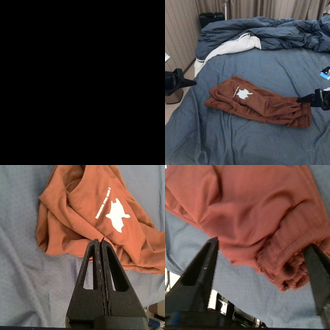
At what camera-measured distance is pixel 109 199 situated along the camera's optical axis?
32.2 cm

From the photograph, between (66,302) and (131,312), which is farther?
(66,302)

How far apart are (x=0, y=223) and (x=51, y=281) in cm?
12.7

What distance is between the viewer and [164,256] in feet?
1.360

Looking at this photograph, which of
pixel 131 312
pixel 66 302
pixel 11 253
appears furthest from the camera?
pixel 66 302

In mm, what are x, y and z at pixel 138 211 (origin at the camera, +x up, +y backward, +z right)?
(100, -420, 158)

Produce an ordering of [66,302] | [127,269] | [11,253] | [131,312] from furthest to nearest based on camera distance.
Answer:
[127,269] > [66,302] > [11,253] > [131,312]

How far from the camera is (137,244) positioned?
382 millimetres

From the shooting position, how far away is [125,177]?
411mm

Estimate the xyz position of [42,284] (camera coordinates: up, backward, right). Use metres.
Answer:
(-0.064, -0.262, -0.070)

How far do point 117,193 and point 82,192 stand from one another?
9.9 cm

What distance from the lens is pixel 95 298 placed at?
0.256 ft

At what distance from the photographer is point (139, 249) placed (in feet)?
1.288

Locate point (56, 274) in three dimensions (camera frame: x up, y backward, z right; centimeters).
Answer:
(-5.1, -28.1, -4.9)

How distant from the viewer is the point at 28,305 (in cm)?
24.8

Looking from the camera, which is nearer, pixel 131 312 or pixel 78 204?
pixel 131 312

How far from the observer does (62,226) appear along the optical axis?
0.877 feet

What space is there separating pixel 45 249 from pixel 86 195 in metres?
0.132

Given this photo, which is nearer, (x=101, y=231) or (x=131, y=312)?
(x=131, y=312)

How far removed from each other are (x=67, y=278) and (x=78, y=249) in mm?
65

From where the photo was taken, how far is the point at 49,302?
273 mm

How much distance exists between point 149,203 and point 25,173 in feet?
1.334

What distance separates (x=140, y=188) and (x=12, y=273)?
42.5cm
